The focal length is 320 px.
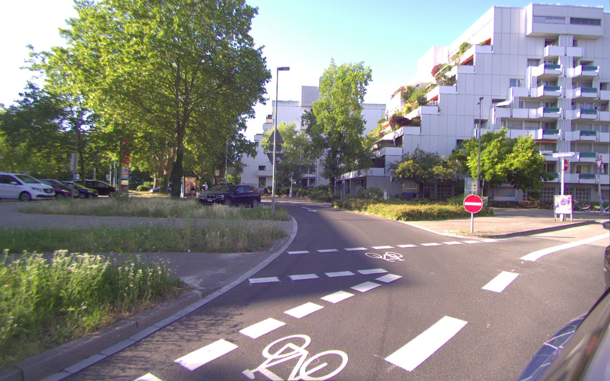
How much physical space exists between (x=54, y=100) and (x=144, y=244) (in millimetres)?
25975

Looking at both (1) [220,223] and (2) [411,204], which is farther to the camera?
(2) [411,204]

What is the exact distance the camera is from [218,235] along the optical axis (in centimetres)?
733

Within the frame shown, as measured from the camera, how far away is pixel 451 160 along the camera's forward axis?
36605mm

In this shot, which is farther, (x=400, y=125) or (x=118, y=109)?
(x=400, y=125)

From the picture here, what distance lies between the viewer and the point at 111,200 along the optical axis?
1571 centimetres

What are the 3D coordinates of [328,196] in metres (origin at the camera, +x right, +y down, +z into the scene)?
(3.47, 1.21, 39.84)

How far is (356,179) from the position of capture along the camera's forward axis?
54.1m

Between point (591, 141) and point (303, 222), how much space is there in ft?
163

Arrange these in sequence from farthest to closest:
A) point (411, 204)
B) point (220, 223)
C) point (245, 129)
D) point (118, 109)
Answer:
point (245, 129), point (118, 109), point (411, 204), point (220, 223)

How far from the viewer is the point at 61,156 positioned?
1144 inches

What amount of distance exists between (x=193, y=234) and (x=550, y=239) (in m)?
10.3

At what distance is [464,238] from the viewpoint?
9299mm

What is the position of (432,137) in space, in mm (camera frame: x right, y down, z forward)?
(17628, -6390, 42278)

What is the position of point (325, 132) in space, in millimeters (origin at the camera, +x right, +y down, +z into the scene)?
(2883, -6107, 36598)

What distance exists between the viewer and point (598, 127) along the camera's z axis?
42983 mm

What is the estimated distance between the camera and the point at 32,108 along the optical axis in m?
27.4

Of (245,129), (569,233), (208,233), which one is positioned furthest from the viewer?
(245,129)

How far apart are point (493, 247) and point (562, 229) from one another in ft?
21.0

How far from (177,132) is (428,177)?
28371mm

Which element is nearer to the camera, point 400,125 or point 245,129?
point 400,125

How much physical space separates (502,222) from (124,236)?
14396 millimetres

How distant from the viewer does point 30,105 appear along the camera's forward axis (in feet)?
87.6
